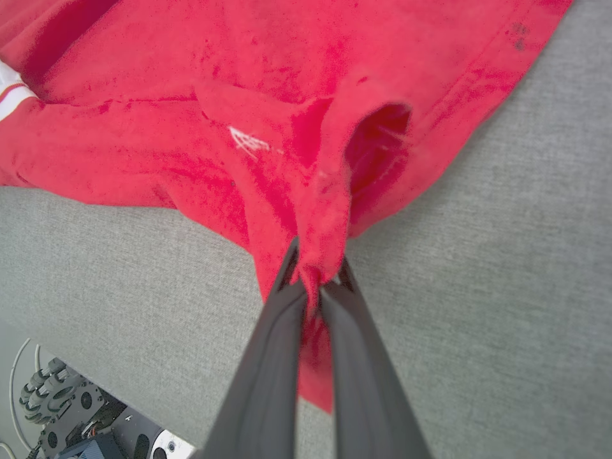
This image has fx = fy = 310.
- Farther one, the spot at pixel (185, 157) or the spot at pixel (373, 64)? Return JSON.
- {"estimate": "spot at pixel (185, 157)"}
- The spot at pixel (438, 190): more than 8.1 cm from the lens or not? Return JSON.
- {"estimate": true}
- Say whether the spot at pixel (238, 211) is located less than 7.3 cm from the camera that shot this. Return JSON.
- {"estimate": false}
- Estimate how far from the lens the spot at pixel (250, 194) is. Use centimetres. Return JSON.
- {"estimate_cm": 15}
